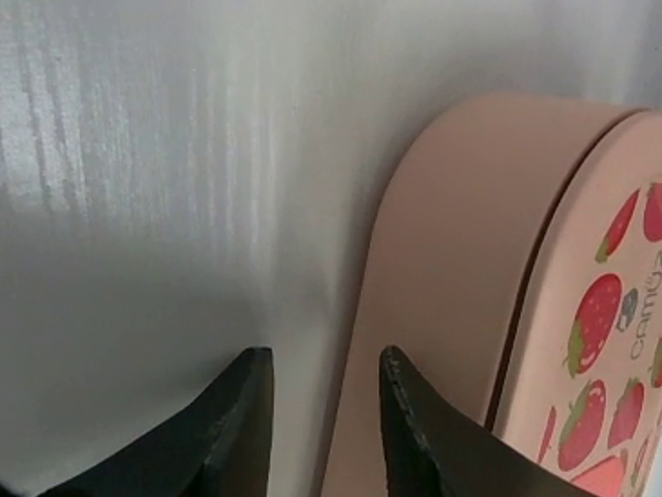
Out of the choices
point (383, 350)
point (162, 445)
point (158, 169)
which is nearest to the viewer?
point (162, 445)

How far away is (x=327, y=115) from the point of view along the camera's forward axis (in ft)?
0.475

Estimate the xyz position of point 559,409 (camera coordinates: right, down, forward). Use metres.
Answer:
(0.047, 0.033, 0.145)

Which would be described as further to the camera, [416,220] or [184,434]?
[416,220]

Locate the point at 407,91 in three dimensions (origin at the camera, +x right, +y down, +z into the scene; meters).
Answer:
(0.017, -0.035, 0.160)

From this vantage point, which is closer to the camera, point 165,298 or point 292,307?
point 165,298

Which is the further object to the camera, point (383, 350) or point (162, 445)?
point (383, 350)

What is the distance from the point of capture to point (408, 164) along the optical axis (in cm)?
15.4

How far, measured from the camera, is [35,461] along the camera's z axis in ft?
0.390

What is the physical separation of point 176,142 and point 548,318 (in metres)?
0.074

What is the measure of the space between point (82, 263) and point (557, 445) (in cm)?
10.4

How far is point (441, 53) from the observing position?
16.5cm

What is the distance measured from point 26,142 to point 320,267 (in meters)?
0.071

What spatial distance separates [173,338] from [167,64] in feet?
0.164

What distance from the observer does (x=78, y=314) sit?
11.7 cm

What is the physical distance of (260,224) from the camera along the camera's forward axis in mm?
140

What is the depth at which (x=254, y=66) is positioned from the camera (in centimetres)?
12.9

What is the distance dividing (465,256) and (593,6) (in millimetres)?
113

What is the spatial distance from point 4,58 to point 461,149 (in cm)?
8.6

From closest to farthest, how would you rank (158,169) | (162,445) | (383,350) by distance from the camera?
(162,445) → (158,169) → (383,350)

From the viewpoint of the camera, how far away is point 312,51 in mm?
137

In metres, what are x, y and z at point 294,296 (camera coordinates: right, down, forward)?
(-0.008, 0.010, 0.154)

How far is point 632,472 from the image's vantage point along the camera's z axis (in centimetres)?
19.4
